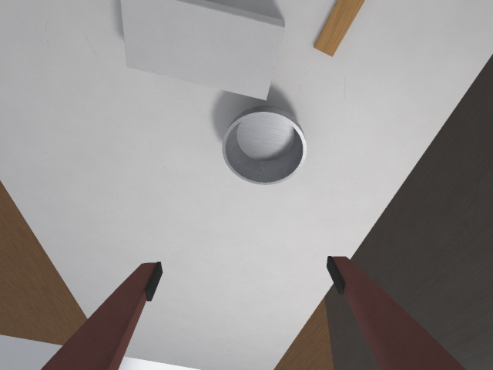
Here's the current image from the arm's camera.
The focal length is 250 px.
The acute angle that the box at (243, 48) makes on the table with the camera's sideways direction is 11°.
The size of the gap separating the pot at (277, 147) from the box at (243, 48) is 1.2 cm.
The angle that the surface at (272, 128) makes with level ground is 0°.
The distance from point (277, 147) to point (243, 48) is 13.8 cm.
